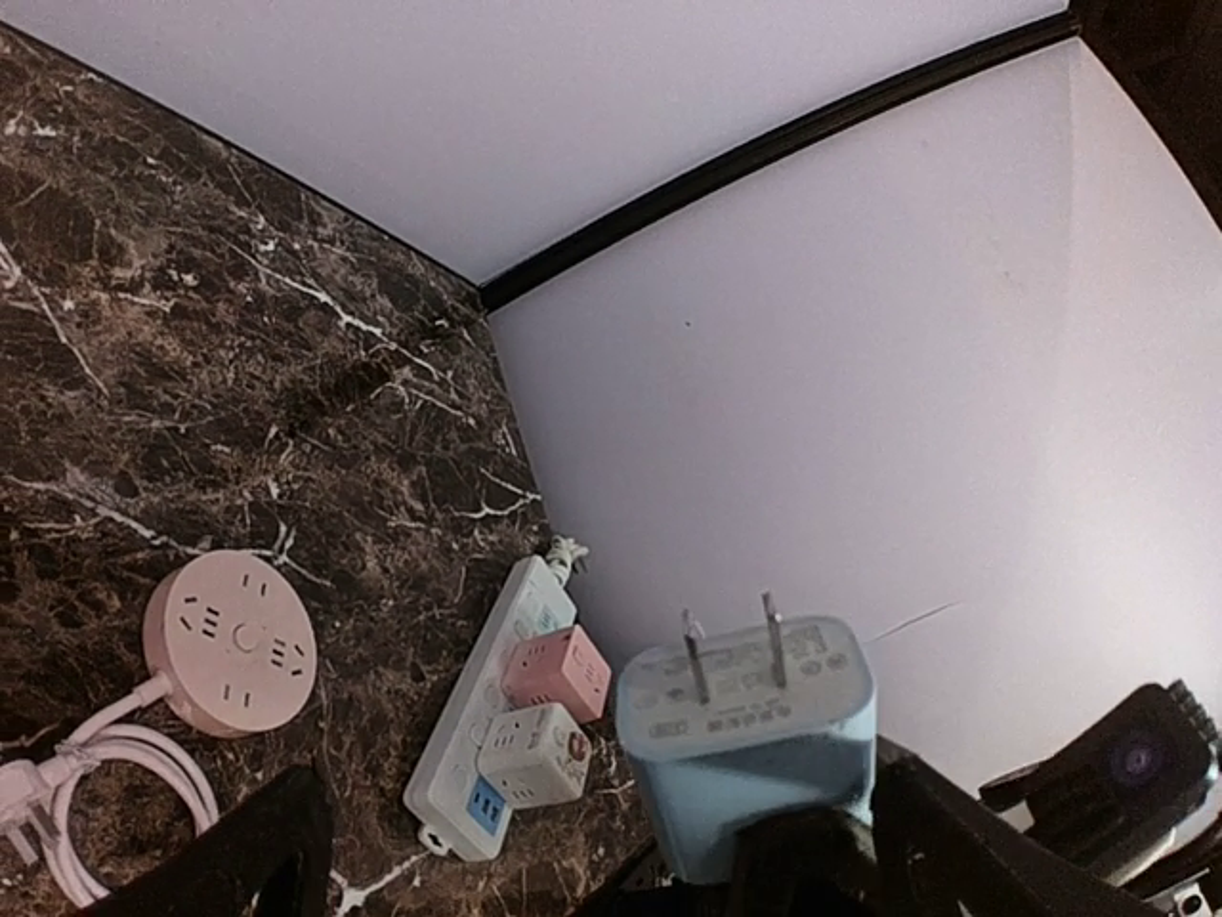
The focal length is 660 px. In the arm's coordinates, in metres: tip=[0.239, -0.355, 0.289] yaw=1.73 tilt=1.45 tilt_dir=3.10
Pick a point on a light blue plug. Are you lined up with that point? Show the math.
Light blue plug: at (736, 759)
Where the gripper would land if lowered straight down: (610, 808)
Gap right in the image: about 0.003 m
Gap up in the image: about 0.004 m
Image right, in the arm's axes = (cos(yaw), sin(yaw)) = (cos(1.73), sin(1.73)) = (-0.159, 0.987)
Image up, in the arm's axes = (-sin(yaw), cos(yaw)) = (-0.987, -0.159)
Move = gap right * image right + gap up * image up = 0.003 * (-0.159, 0.987) + 0.004 * (-0.987, -0.159) = (-0.004, 0.002) m
Goal = tip + move = (0.239, -0.355) + (-0.004, 0.002) = (0.235, -0.353) m
Distance to move = sqrt((-0.004)^2 + 0.002^2) = 0.004 m
Lined up (within 0.02 m)? 0.004 < 0.02, so yes
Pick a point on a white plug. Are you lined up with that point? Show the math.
White plug: at (537, 749)
Where the gripper would land if lowered straight down: (610, 808)
Gap right in the image: about 0.230 m (measured in the arm's xy plane; from this camera angle, the point appears left of the landing spot)
Gap up in the image: about 0.165 m
Image right, in the arm's axes = (cos(yaw), sin(yaw)) = (cos(1.73), sin(1.73)) = (-0.159, 0.987)
Image up, in the arm's axes = (-sin(yaw), cos(yaw)) = (-0.987, -0.159)
Move = gap right * image right + gap up * image up = 0.230 * (-0.159, 0.987) + 0.165 * (-0.987, -0.159) = (-0.199, 0.201) m
Goal = tip + move = (0.239, -0.355) + (-0.199, 0.201) = (0.040, -0.154) m
Distance to move = sqrt((-0.199)^2 + 0.201^2) = 0.283 m
Lined up (within 0.02 m)? 0.283 >= 0.02, so no
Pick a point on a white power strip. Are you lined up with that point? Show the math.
White power strip: at (455, 803)
Where the gripper would land if lowered straight down: (610, 808)
Gap right in the image: about 0.216 m (measured in the arm's xy plane; from this camera angle, the point appears left of the landing spot)
Gap up in the image: about 0.129 m
Image right, in the arm's axes = (cos(yaw), sin(yaw)) = (cos(1.73), sin(1.73)) = (-0.159, 0.987)
Image up, in the arm's axes = (-sin(yaw), cos(yaw)) = (-0.987, -0.159)
Move = gap right * image right + gap up * image up = 0.216 * (-0.159, 0.987) + 0.129 * (-0.987, -0.159) = (-0.162, 0.193) m
Goal = tip + move = (0.239, -0.355) + (-0.162, 0.193) = (0.077, -0.162) m
Distance to move = sqrt((-0.162)^2 + 0.193^2) = 0.252 m
Lined up (within 0.02 m)? 0.252 >= 0.02, so no
